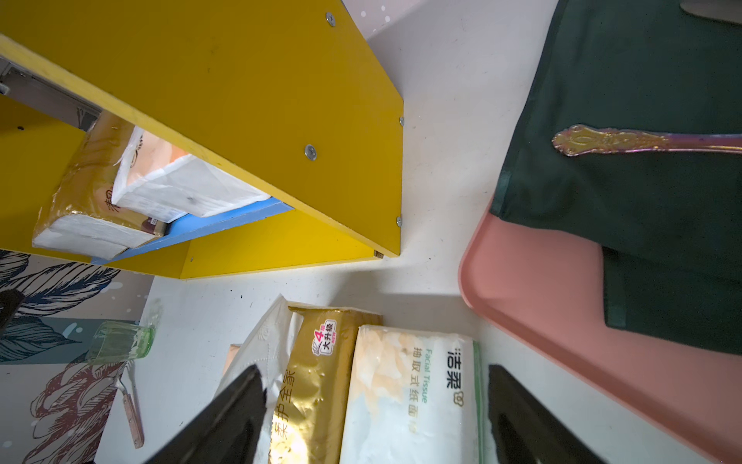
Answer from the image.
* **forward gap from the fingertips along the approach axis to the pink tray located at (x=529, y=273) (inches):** 4.2
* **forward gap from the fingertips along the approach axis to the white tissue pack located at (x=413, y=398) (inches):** 1.7
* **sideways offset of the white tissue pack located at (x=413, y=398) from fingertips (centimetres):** 2.7 to the right
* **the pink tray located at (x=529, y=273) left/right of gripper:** right
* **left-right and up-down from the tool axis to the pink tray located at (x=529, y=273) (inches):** 4.8 to the right / 1.2 down
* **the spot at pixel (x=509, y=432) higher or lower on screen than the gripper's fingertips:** lower
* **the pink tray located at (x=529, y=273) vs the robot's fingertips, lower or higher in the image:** higher
